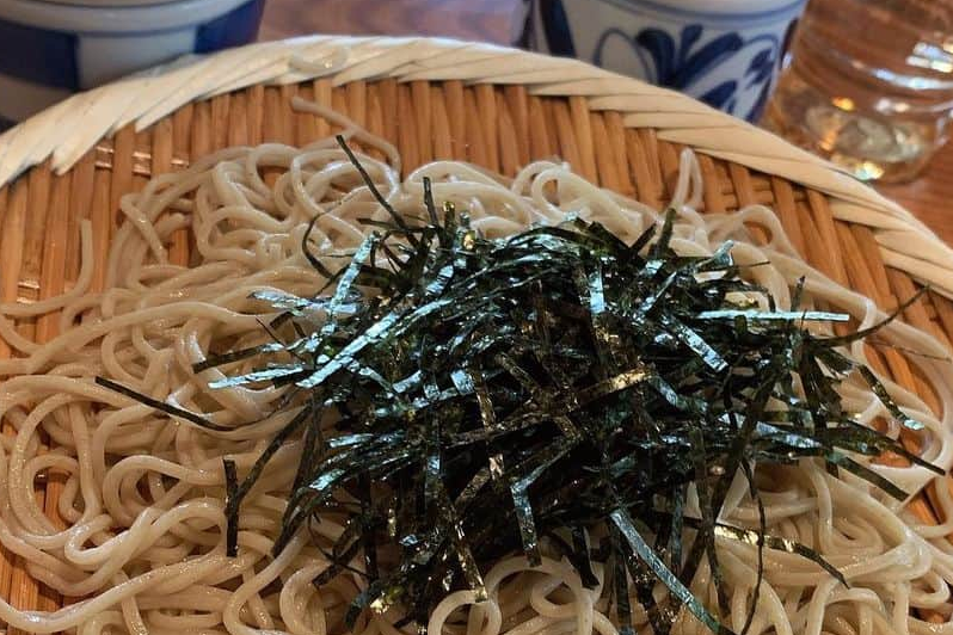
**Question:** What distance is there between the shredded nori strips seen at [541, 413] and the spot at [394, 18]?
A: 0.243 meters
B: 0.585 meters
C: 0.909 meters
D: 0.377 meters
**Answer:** A

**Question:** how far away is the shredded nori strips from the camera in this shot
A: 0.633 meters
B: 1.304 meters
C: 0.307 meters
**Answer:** C

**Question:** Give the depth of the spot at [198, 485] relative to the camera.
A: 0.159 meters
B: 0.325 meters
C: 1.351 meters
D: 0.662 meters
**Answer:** B

